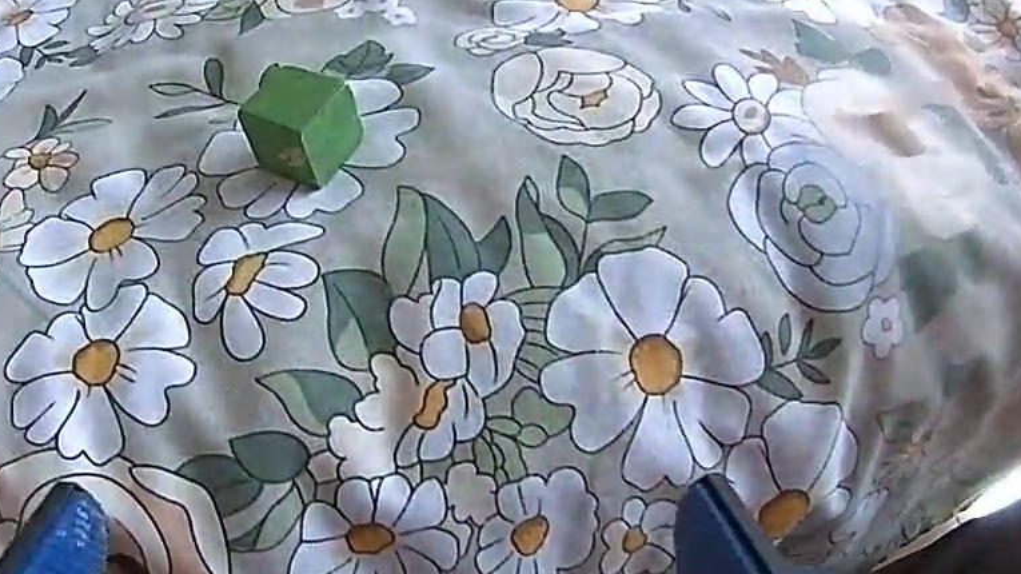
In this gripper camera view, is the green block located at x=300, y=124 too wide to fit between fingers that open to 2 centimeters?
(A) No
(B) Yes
B
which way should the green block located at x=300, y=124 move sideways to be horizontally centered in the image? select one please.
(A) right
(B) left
A
